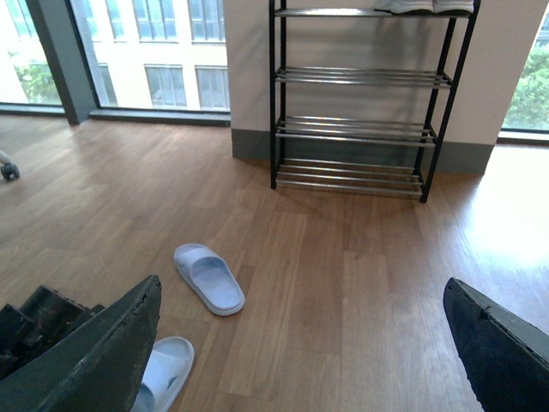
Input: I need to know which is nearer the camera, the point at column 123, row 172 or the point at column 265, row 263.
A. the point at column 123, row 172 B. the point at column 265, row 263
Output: B
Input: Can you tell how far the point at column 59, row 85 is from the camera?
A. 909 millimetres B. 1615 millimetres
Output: B
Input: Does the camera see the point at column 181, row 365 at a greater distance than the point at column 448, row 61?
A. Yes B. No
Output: B
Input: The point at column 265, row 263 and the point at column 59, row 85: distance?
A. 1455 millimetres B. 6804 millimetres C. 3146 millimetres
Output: A
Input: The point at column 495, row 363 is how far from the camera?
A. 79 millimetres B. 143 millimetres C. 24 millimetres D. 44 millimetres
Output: A
